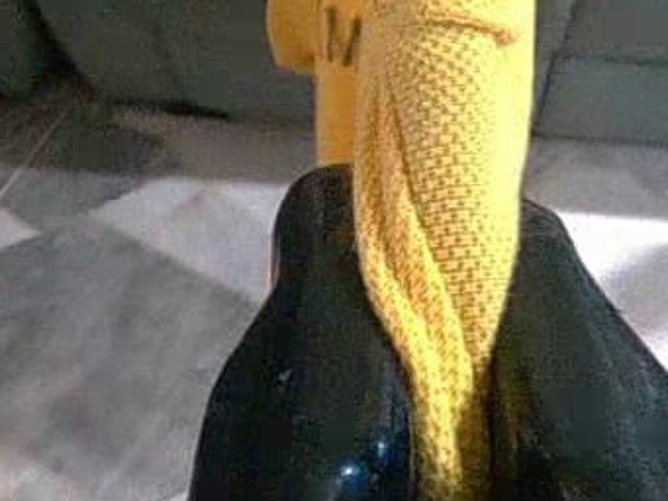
Camera-to-surface at column 65, row 216 range?
a. 422 mm
b. 1087 mm
c. 678 mm
b.
Looking at this photo, what's the depth of the surface at column 24, row 329?
a. 994 mm
b. 1976 mm
c. 3930 mm
a.
the depth at the surface at column 453, row 427?
a. 8 mm
b. 32 mm
c. 16 mm
d. 63 mm
d.
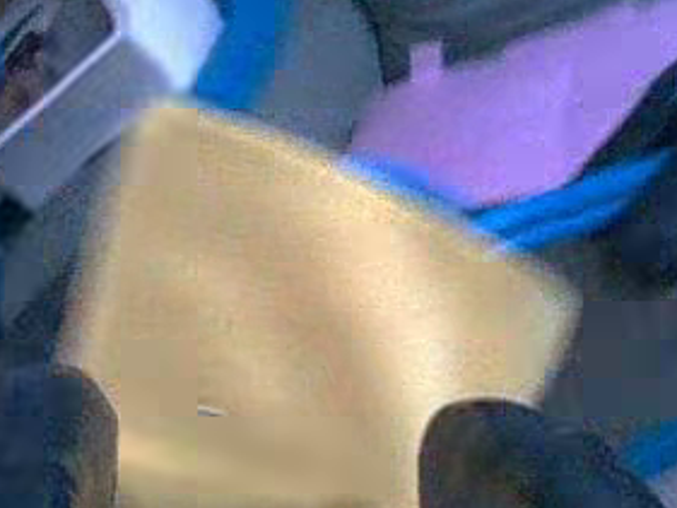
Camera-to-surface at column 422, row 470 range?
a. 109 mm
b. 234 mm
a.
Looking at this photo, what's the depth of the surface at column 516, row 432?
a. 88 mm
b. 161 mm
a.
the depth at the surface at column 44, row 104?
a. 1130 mm
b. 539 mm
a.
